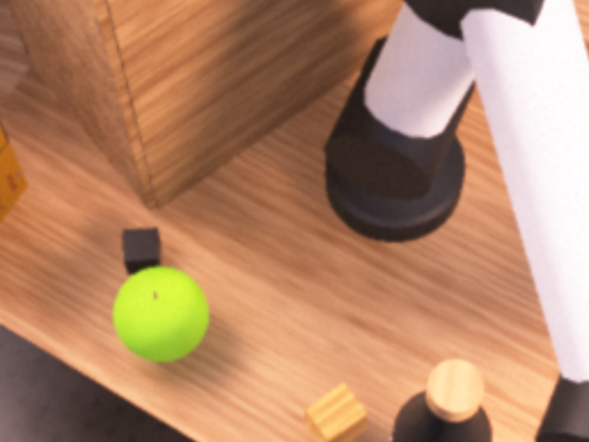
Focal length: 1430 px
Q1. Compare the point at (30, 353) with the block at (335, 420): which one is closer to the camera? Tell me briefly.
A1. The block at (335, 420), by the look of it.

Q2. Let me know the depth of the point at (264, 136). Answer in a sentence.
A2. The depth is 1.110 meters.

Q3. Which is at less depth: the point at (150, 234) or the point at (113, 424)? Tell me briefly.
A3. Closer: the point at (150, 234)

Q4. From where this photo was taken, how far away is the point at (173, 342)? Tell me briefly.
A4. Approximately 0.989 meters.

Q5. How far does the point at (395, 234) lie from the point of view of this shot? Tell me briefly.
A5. Estimated at 1.053 meters.

